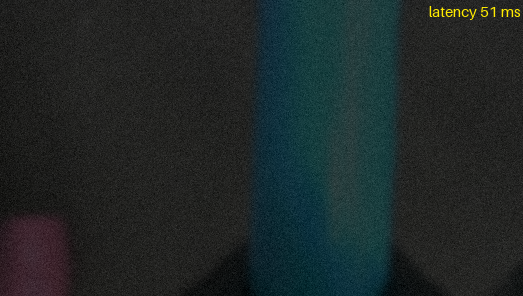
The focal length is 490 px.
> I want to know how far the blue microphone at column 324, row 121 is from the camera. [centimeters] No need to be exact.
Approx. 10 centimeters
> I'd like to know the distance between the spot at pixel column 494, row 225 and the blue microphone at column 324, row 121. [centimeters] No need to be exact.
Approx. 36 centimeters
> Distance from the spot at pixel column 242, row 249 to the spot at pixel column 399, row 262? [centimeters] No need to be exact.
Approx. 4 centimeters
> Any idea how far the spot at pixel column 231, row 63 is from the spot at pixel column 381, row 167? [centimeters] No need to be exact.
Approx. 32 centimeters
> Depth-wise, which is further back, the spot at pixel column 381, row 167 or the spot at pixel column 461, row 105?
The spot at pixel column 461, row 105
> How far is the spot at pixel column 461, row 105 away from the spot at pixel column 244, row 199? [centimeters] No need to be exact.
Approx. 21 centimeters
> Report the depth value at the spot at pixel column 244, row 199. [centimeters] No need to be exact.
Approx. 39 centimeters
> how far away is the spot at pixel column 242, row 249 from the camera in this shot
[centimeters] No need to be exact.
Approx. 13 centimeters
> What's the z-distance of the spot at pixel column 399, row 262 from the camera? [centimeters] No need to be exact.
Approx. 12 centimeters
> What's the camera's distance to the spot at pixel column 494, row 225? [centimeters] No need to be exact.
Approx. 40 centimeters
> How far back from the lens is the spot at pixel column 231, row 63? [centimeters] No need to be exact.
Approx. 42 centimeters
